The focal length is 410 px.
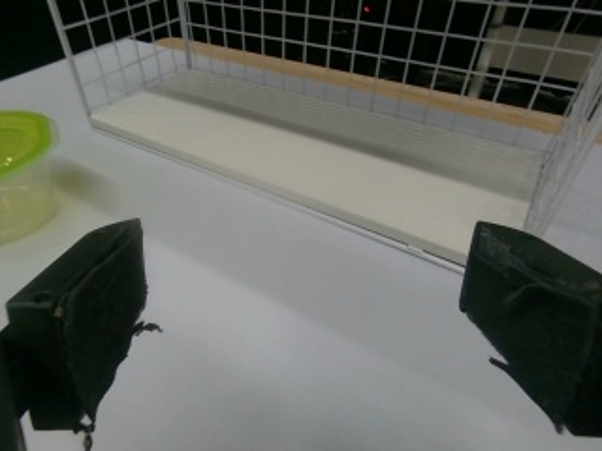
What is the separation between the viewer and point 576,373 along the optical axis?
64 millimetres

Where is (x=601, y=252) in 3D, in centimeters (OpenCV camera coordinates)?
(19.8, 1.8, 28.9)

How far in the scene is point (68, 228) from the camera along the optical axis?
287mm

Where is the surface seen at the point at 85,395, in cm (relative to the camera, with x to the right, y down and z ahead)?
(-3.7, 2.9, 6.6)

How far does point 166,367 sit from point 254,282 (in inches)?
2.90

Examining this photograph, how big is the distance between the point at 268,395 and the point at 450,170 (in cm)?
22.9

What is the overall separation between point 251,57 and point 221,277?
0.42 metres

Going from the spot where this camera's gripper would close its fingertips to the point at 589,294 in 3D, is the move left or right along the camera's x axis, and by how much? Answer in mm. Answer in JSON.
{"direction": "right", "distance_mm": 44}

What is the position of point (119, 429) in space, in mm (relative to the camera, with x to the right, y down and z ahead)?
(-85, 96, 184)

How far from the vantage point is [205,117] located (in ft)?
1.30

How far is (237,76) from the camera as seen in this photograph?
0.48 metres

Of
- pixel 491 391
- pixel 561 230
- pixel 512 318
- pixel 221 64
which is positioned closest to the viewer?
pixel 512 318

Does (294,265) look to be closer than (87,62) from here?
Yes

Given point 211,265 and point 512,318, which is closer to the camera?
point 512,318

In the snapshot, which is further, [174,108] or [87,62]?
[87,62]

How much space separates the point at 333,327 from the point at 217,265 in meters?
0.09

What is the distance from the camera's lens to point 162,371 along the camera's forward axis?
0.21 m

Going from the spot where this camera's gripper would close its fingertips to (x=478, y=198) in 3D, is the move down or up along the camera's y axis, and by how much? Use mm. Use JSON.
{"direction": "up", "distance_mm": 26}

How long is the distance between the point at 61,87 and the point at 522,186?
1.672 feet

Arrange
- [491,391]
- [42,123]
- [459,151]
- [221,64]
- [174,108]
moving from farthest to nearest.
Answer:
[221,64]
[174,108]
[459,151]
[42,123]
[491,391]

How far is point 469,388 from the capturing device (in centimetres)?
21.1

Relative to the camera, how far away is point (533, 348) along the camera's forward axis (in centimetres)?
7.3

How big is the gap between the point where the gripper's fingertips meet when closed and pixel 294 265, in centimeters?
15.8

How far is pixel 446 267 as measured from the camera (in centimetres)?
27.3

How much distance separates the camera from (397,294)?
0.26 metres

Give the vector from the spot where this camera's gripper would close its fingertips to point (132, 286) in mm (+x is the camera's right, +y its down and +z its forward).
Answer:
(-34, 7, -28)

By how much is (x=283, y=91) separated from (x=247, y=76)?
0.205ft
